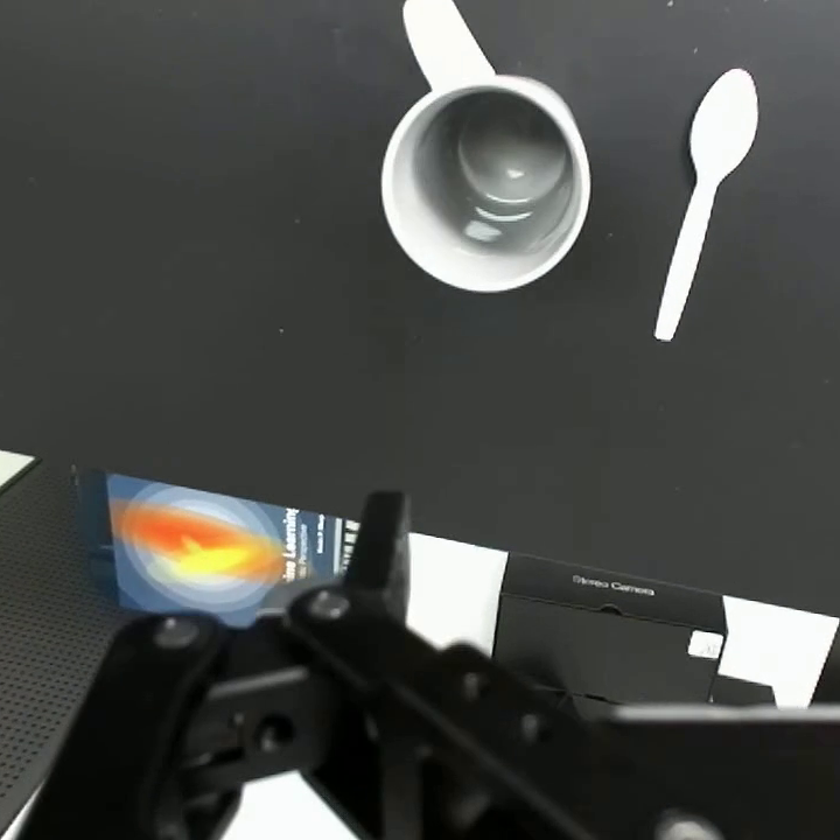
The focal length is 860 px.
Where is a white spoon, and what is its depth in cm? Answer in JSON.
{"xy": [726, 120], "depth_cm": 44.2}
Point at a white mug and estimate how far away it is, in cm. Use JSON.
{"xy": [487, 161], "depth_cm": 46.4}
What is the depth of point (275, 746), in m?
0.115
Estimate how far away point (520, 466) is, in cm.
54.9
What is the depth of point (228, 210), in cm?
49.8
